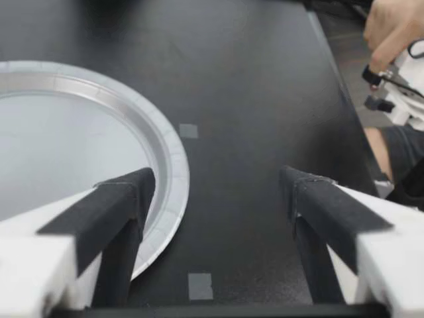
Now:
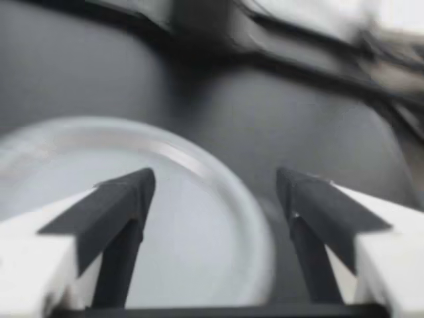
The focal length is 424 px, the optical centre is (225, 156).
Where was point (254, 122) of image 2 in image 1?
[177, 41]
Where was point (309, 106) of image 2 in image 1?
[237, 15]
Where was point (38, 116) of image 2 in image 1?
out of view
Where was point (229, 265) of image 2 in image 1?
[158, 203]
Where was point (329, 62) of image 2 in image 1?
out of view
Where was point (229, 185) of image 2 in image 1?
[151, 118]
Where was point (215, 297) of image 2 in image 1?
[145, 239]
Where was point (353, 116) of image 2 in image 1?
[285, 20]
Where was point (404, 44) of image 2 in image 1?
out of view
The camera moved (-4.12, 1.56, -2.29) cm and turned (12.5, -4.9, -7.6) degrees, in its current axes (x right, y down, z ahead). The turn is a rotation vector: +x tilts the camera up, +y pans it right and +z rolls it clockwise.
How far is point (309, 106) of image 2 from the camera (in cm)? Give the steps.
In image 1: (237, 15)
Lens distortion: small
Corrected for the turn = (237, 15) rotated by (-12.5, 4.9, 7.6) degrees = (284, 116)
Disparity in x = 284 - 309 = -25 px
Pixels from centre = 284 - 225 = 59 px
Depth = (focal length · move right - pixels from centre · move ahead) / disparity = (424 · (-4.12) - 59 · (-2.29)) / (-25) = (-1746.88 - (-135.11)) / (-25) = -1611.77 / (-25) = 64.5 cm
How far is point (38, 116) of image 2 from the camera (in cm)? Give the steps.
In image 1: out of view, so can't triangulate
Estimated depth ≈ 45.5 cm
